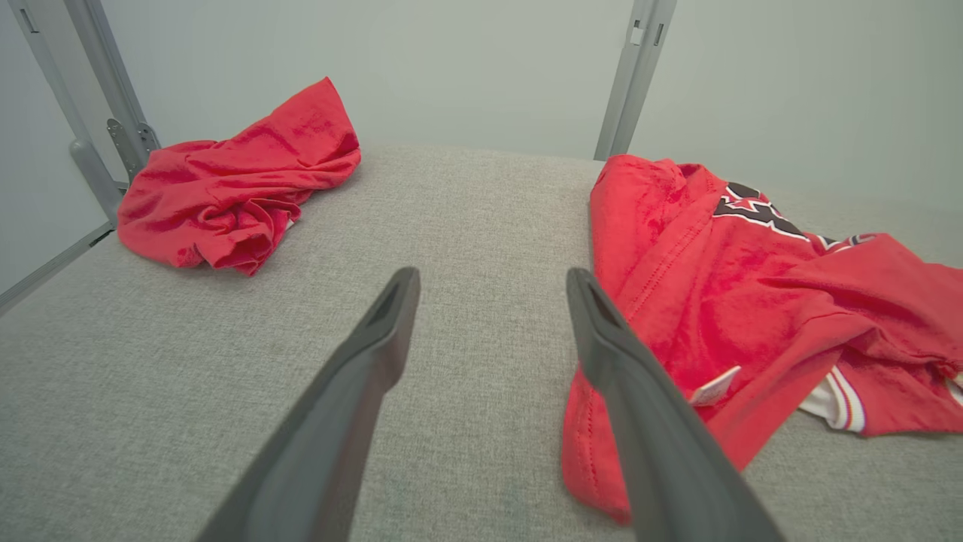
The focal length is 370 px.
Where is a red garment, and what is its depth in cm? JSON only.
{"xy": [215, 196], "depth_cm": 24.6}
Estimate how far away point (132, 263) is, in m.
0.242
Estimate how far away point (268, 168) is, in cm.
29.0
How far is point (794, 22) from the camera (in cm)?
60.6
